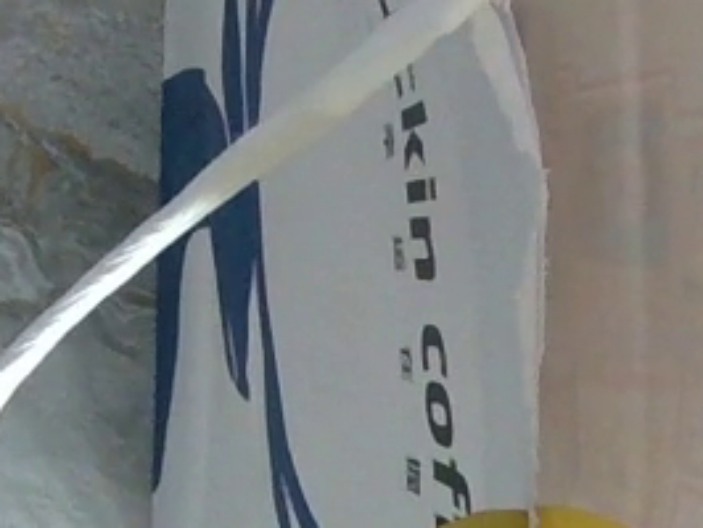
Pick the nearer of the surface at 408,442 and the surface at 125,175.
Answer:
The surface at 408,442.
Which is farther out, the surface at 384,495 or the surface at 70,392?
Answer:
The surface at 70,392.
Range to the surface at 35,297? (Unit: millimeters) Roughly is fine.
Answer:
345 millimetres.
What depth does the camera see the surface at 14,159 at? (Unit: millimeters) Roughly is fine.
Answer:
341 millimetres.
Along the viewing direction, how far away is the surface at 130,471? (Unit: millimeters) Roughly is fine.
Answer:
356 millimetres.
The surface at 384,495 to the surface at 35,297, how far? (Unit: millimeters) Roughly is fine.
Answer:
246 millimetres.
